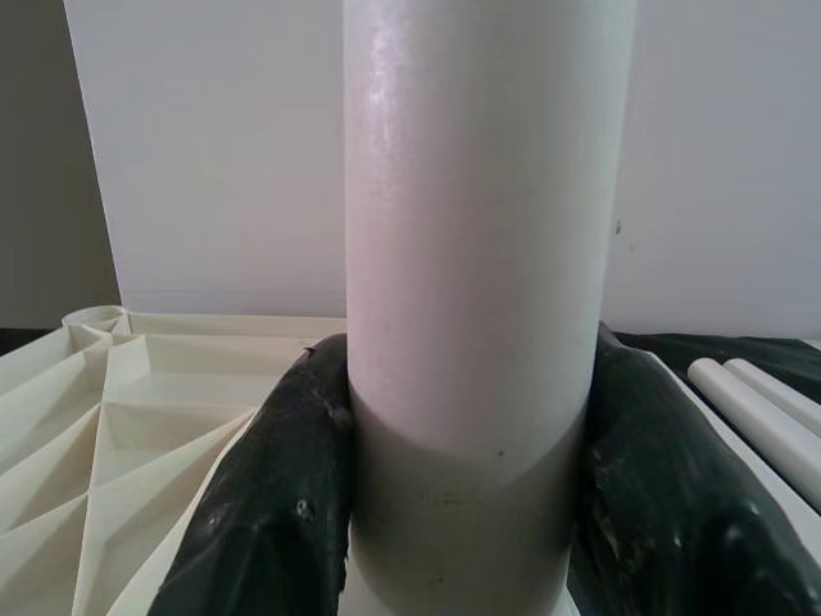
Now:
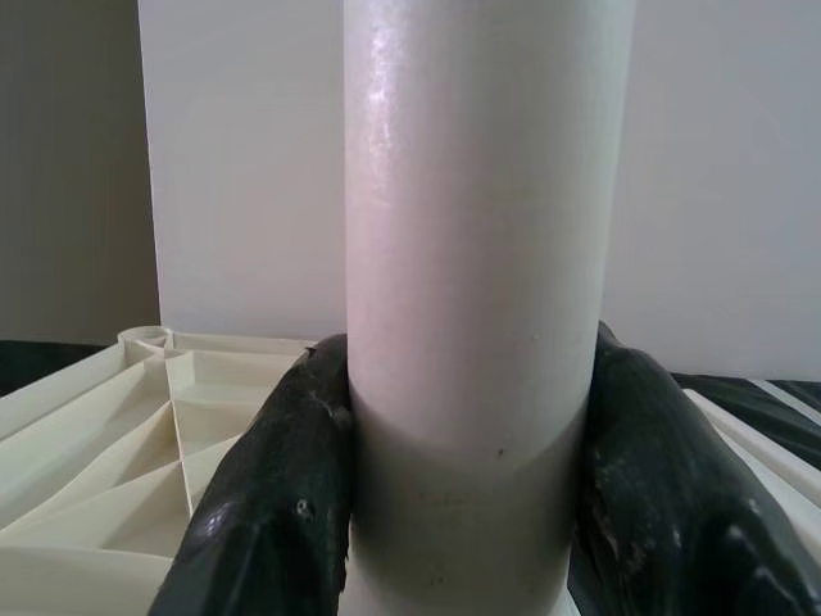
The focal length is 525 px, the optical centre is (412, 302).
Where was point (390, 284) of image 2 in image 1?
moved
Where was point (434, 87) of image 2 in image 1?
moved
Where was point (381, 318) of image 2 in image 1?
moved
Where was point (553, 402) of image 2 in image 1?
on the gripper
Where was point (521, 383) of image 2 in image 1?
moved
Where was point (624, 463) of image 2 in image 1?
on the gripper
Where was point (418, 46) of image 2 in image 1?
moved
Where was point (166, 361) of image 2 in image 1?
[109, 350]
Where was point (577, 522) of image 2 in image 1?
on the gripper
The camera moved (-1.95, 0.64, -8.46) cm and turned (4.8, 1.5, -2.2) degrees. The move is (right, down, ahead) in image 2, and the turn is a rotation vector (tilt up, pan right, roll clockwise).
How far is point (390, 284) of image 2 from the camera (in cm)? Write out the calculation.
Match in image 1: it moved, so can't triangulate
Depth by eye ~ 6.4 cm
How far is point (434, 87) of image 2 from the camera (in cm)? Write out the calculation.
Match in image 1: it moved, so can't triangulate
Depth by eye ~ 5.8 cm
